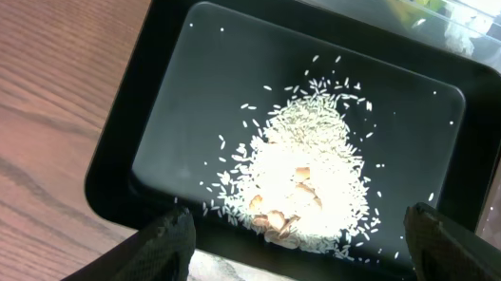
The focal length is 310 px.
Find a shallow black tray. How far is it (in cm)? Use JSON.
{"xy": [202, 67], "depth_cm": 25.1}
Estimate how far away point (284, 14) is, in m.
0.239
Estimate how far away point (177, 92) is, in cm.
24.9
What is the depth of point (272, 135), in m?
0.249
